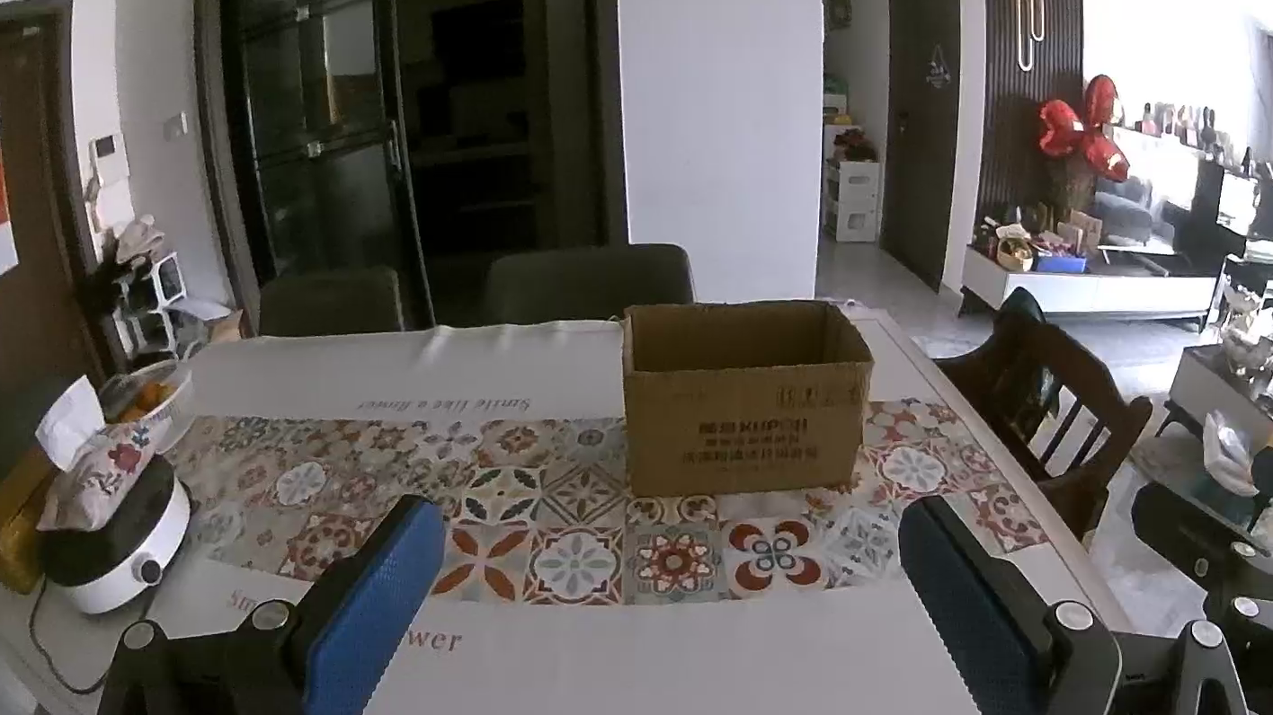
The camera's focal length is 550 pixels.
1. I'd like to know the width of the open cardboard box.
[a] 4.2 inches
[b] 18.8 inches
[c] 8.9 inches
[c]
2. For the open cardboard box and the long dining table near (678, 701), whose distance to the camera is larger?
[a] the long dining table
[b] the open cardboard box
[b]
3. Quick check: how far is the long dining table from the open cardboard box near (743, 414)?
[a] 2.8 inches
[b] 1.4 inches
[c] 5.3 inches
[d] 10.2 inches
[d]
